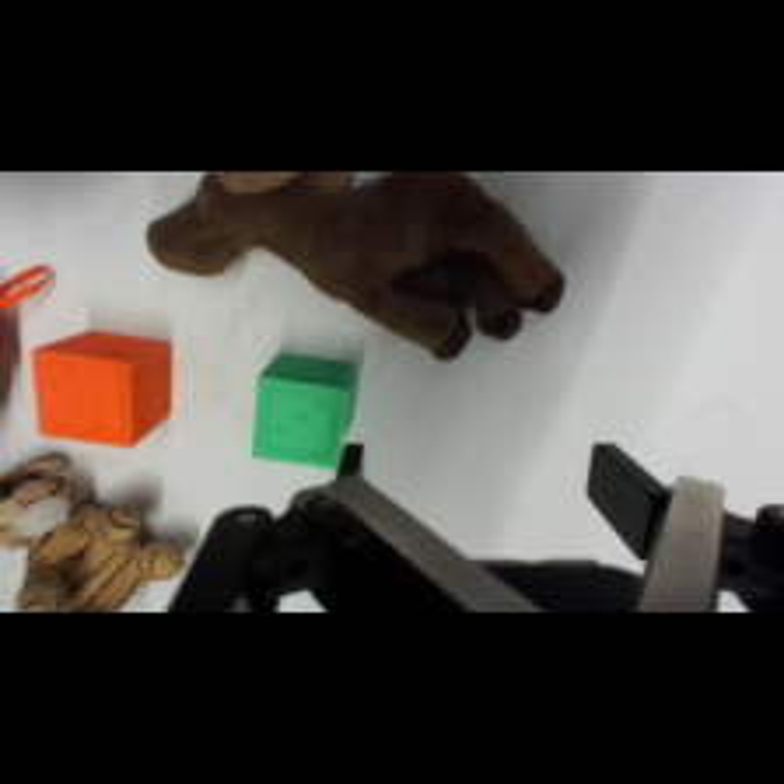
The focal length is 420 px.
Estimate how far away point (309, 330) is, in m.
0.289
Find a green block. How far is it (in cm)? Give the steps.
Location: (306, 407)
Edge pixels: (296, 463), (311, 363)
Size in pixels = sqrt((311 - 296)**2 + (463 - 363)**2) = 101 px
Real size ~ 6.5 cm
Depth = focal length * real size / size in pixels = 420 * 6.5 / 101 = 27.0 cm
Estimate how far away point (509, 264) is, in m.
0.240
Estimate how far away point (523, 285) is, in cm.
24.9
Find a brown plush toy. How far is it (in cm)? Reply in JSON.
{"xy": [411, 250], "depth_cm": 22.7}
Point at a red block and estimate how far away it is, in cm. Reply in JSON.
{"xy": [96, 386], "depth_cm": 24.7}
